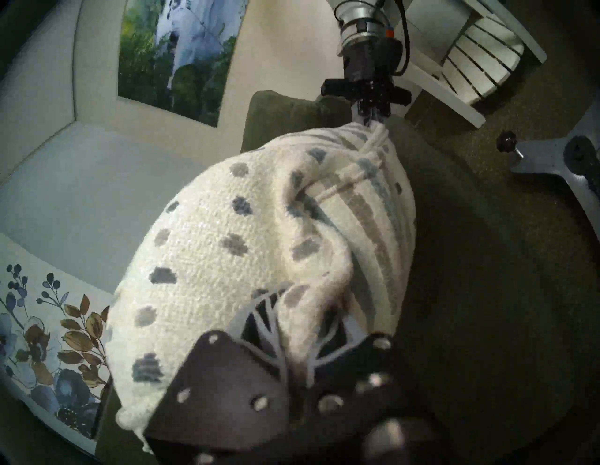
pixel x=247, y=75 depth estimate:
1314 mm
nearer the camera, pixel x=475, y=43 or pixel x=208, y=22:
pixel x=475, y=43
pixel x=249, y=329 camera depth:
86 mm
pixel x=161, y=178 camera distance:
1503 mm
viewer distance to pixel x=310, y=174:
135 mm
